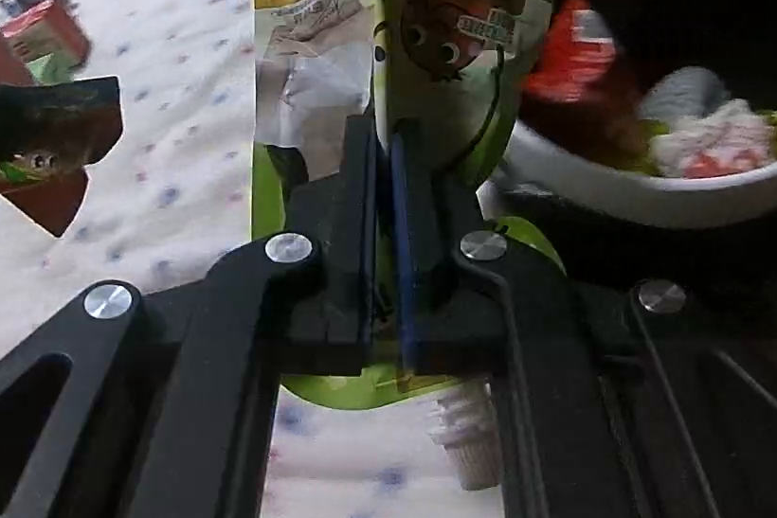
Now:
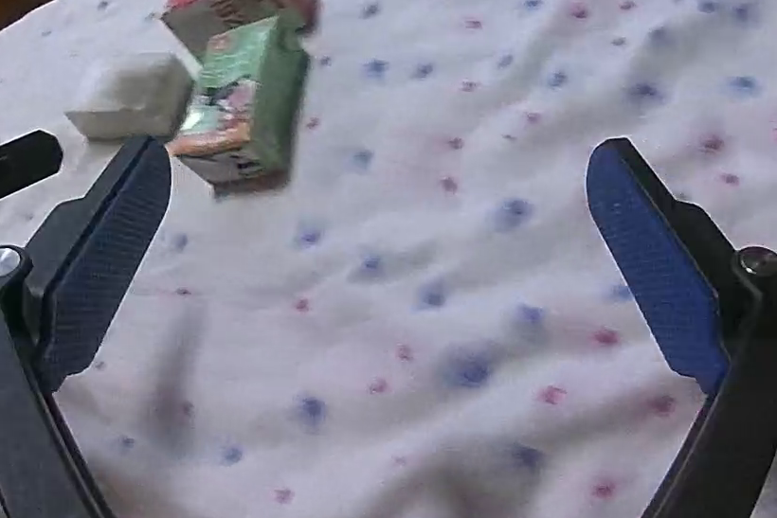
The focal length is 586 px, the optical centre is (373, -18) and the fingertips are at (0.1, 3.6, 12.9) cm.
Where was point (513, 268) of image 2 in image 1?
[163, 234]
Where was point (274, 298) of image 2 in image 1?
[31, 260]
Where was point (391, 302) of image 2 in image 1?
[90, 258]
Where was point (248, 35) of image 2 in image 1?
[31, 70]
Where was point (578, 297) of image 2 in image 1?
[197, 255]
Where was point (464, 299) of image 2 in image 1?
[132, 255]
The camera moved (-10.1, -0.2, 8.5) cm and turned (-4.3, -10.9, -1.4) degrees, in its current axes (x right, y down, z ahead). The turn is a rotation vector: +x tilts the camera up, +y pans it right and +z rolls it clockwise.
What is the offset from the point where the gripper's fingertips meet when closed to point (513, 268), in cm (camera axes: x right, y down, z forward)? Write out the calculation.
Same point in image 1: (163, 234)
Lens distortion: too large to triangulate
Estimated depth ≈ 18.0 cm
Right of the camera ≈ 4.8 cm
Down from the camera ≈ 9.8 cm
Offset = (right, down, depth) - fingertips = (4.8, 9.8, 18.0) - (0.1, 3.6, 12.9) = (4.7, 6.2, 5.1) cm
Between the fingers? no
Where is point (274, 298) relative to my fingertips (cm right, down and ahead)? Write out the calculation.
Same point in image 1: (31, 260)
Lens distortion: too large to triangulate
Estimated depth ≈ 21.4 cm
Right of the camera ≈ -4.1 cm
Down from the camera ≈ 13.1 cm
Offset = (right, down, depth) - fingertips = (-4.1, 13.1, 21.4) - (0.1, 3.6, 12.9) = (-4.2, 9.5, 8.5) cm
Between the fingers? no
